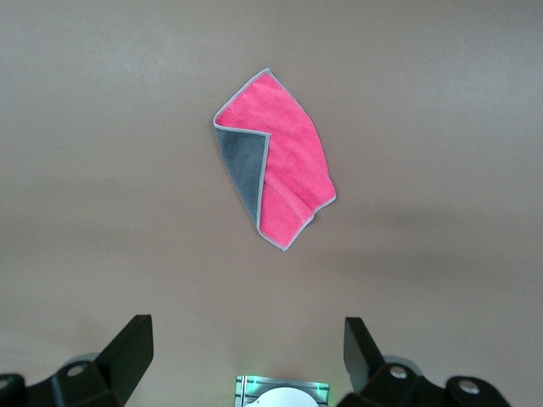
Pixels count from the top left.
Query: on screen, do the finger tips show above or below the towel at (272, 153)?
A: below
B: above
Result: A
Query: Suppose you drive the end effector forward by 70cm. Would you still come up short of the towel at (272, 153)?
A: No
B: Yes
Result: A
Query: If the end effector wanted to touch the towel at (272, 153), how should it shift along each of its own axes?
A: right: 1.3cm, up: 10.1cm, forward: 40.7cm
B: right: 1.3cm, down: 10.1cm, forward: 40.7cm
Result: A
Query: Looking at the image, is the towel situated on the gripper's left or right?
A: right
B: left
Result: A
